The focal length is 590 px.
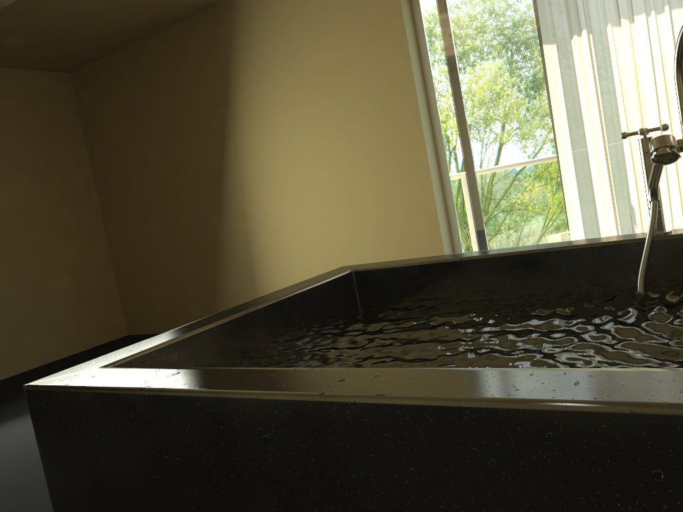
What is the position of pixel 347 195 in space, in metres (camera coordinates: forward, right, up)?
(4.36, 0.04, 0.38)

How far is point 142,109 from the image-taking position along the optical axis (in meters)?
5.35

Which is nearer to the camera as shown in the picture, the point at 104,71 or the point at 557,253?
the point at 557,253

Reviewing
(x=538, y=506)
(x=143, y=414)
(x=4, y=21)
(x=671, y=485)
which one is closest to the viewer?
(x=671, y=485)

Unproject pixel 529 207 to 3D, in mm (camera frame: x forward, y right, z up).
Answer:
(3844, 1225, 256)

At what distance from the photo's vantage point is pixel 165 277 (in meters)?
5.58

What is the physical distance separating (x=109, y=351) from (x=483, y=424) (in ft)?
17.5

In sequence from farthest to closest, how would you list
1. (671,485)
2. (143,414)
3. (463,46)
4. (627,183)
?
(463,46) → (627,183) → (143,414) → (671,485)

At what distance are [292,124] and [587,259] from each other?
3370 mm

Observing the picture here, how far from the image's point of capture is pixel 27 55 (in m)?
5.06

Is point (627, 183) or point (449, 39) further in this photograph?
point (449, 39)

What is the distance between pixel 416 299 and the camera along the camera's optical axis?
5.57 feet

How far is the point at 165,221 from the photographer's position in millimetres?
5446

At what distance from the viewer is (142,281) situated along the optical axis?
5759mm

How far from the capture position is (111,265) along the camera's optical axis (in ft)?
19.5

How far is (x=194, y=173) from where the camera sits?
16.9ft

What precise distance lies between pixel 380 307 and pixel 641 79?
237 cm

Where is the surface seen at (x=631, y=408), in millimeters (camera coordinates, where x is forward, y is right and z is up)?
(507, 249, -138)

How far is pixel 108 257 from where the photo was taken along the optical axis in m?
5.94

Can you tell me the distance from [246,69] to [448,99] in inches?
65.2

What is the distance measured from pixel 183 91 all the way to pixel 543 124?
9.80ft

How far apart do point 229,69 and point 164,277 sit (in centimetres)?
205

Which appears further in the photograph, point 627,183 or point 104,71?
point 104,71
